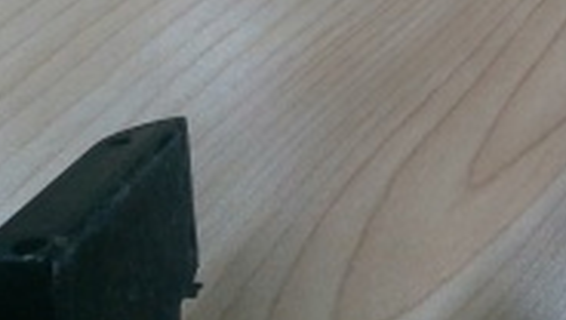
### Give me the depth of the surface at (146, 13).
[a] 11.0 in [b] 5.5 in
[b] 5.5 in

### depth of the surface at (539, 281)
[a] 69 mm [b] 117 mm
[b] 117 mm

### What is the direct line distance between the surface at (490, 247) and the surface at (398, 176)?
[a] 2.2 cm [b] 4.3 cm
[a] 2.2 cm

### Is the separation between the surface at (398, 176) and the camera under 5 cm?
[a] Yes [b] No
[b] No

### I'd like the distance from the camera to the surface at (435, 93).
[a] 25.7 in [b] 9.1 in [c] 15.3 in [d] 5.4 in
[d] 5.4 in

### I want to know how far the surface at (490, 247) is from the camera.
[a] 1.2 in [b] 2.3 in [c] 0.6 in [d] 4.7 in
[d] 4.7 in

